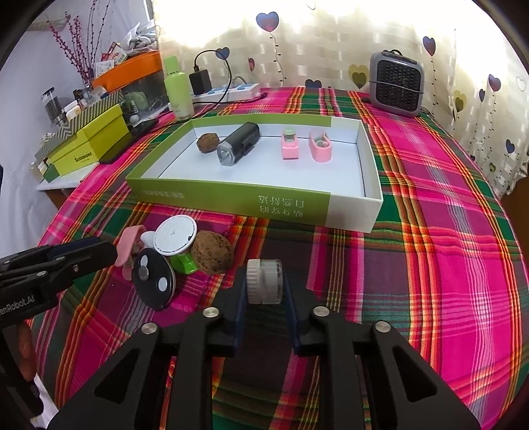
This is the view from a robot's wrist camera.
Give the 3D coordinates of the pink clip relative to the camera origin, in m, with the axis convention x right, y down, z forward. Answer: (-0.113, 0.017, 0.143)
Roughly where is the dark round disc relative to the camera, in m? Use x right, y down, z forward for the axes and give x, y, z. Answer: (-0.076, 0.039, 0.124)
Hey, could you tell me where the walnut sits relative to the gripper camera? Give me x, y, z in m, with the axes defined as x right, y down, z forward. Answer: (-0.031, 0.019, 0.121)
pos of the small white ribbed jar relative to cam, x right, y down, z forward, in m Answer: (0.001, 0.029, 0.110)
Suppose the camera sits at the origin with axes x right, y down, z forward. Where, in m, is the grey heater? Answer: (0.260, -0.267, 0.264)
